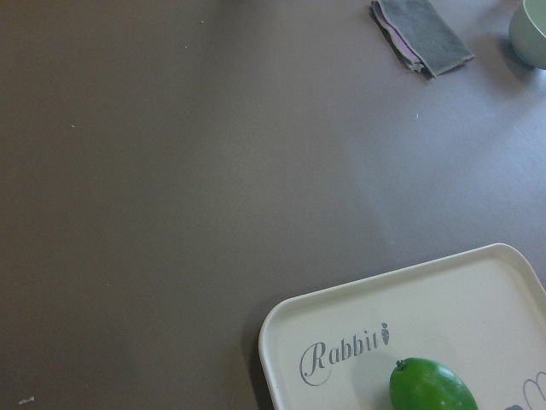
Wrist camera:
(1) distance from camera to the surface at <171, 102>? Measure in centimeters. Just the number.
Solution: 35.4
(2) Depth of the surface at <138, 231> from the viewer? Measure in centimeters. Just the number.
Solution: 29.2
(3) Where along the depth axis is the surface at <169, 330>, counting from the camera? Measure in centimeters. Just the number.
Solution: 26.8
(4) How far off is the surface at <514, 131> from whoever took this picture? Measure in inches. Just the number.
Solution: 21.0
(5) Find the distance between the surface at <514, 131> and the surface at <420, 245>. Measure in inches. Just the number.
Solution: 10.9
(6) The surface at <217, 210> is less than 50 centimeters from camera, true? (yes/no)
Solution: yes
